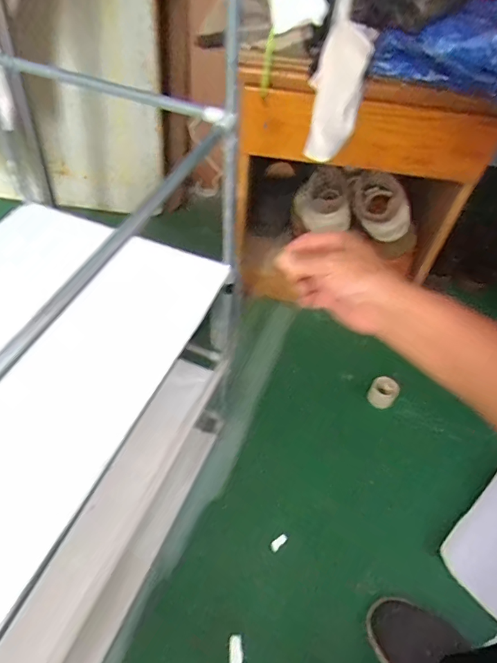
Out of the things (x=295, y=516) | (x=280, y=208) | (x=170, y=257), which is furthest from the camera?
(x=280, y=208)

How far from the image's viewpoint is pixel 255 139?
2.429 feet

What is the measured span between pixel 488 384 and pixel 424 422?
479mm

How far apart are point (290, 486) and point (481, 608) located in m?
0.32

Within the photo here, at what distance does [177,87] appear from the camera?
1.07 meters

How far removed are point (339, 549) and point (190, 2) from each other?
3.532 feet

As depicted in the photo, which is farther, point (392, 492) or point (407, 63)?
point (392, 492)

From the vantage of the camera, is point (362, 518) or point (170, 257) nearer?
point (170, 257)

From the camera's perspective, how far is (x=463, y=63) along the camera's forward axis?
481 millimetres

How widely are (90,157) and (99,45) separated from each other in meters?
0.24

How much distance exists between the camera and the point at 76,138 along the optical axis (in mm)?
1041

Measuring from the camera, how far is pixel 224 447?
2.468ft

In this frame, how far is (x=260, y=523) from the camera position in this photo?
73.0 centimetres

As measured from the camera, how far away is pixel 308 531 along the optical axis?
0.73 m

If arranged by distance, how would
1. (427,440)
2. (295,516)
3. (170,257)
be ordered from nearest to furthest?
1. (170,257)
2. (295,516)
3. (427,440)

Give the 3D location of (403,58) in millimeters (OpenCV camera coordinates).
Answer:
(189, -333, 525)

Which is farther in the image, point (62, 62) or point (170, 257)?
point (62, 62)

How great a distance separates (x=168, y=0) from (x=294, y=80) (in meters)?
0.50

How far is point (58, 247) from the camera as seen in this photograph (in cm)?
52.3

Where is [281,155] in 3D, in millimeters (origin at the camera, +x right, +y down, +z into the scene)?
(56, -303, 742)

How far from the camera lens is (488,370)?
0.38 metres

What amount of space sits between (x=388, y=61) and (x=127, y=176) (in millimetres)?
712

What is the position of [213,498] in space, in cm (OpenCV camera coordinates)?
(-5.9, 27.7, 72.4)
